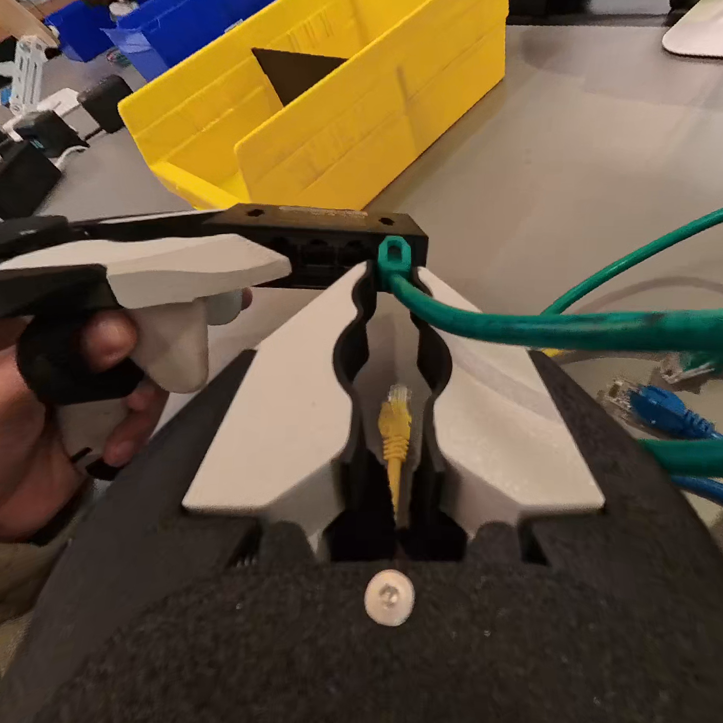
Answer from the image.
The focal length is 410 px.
**How far from the camera would you say point (75, 78) is? [m]**
1.032

**From the viewpoint of this shot, is point (637, 179) under 0.5 m away? Write 1 for yes and 0 for no.**
1

**Of point (355, 336) and point (689, 408), which has the smaller depth?**
point (355, 336)

**how far away is point (453, 234) from the camera in this shot
[m]**
0.273

